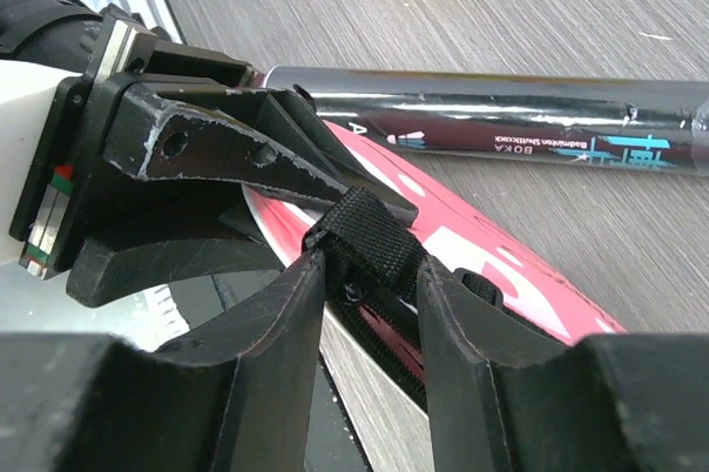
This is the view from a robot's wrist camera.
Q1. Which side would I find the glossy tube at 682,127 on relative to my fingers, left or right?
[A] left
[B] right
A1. [B] right

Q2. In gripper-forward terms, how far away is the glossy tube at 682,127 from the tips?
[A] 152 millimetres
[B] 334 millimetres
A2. [A] 152 millimetres

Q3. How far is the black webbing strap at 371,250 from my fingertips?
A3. 7 millimetres

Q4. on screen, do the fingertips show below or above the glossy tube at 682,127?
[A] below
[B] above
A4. [A] below

